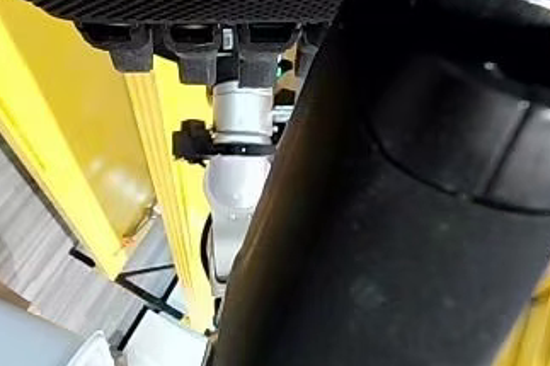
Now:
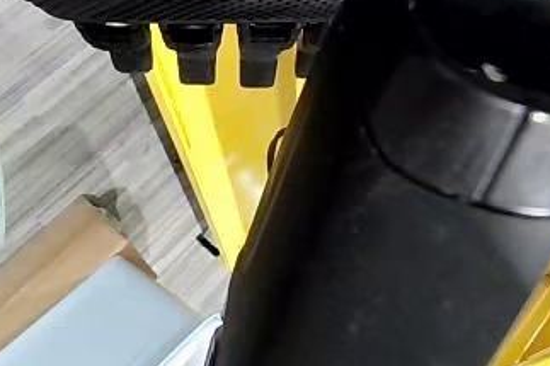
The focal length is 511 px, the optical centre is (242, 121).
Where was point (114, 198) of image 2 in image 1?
out of view
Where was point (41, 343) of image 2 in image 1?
out of view
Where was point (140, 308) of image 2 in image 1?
[14, 341]
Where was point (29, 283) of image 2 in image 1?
out of view
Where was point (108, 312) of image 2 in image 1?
out of view
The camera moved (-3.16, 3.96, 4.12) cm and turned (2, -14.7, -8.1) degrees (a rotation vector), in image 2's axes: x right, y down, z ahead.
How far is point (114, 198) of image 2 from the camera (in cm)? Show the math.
In image 1: out of view, so can't triangulate
Estimated depth: about 136.9 cm
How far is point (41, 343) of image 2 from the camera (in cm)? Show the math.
In image 1: out of view, so can't triangulate
Estimated depth: about 104.6 cm
